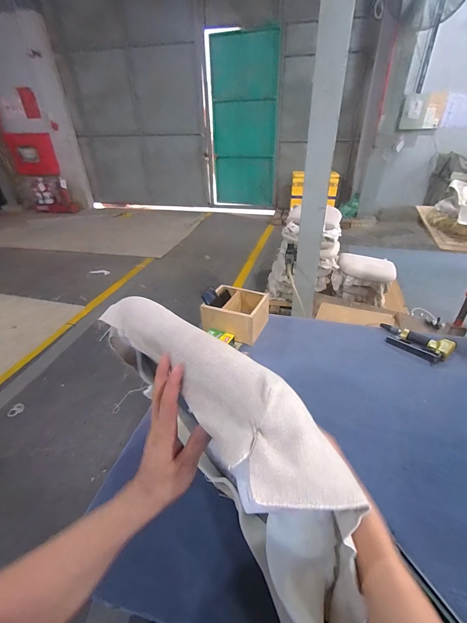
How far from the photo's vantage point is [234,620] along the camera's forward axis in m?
0.511

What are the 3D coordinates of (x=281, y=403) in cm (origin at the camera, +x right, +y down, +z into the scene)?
(4.8, 9.2, 29.1)

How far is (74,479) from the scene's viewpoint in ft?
4.876

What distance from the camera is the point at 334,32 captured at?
113.1 centimetres

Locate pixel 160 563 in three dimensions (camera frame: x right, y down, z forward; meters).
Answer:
(-0.152, 0.523, 0.604)

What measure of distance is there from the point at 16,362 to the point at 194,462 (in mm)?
2447

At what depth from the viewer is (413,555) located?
0.581 m

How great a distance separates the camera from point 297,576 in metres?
0.457

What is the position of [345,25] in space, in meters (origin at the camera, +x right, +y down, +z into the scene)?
(0.430, -1.092, 1.114)

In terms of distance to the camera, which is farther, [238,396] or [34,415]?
[34,415]

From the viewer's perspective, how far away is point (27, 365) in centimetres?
217.3

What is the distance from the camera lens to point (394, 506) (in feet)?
2.124

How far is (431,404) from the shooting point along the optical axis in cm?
84.0

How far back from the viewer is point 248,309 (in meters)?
1.240

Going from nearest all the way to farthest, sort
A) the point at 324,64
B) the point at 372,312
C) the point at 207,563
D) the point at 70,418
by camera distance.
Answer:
the point at 207,563, the point at 324,64, the point at 70,418, the point at 372,312

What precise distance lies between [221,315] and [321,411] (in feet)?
1.569

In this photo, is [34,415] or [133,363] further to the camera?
[34,415]

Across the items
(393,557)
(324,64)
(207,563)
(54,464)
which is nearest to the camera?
(393,557)

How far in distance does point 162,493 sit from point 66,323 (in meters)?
2.559

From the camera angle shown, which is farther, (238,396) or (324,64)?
(324,64)

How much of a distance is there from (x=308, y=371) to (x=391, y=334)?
0.410m

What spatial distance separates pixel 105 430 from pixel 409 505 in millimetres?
1559

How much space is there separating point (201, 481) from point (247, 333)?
539 mm
